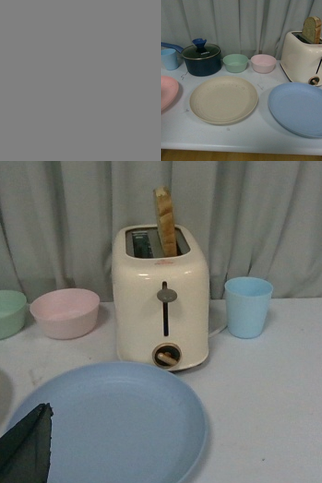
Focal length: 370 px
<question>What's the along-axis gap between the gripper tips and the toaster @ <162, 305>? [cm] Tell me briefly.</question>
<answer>Approximately 34.1 cm.</answer>
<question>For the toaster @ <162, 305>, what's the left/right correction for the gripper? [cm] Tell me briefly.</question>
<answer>About 0.3 cm to the left.</answer>
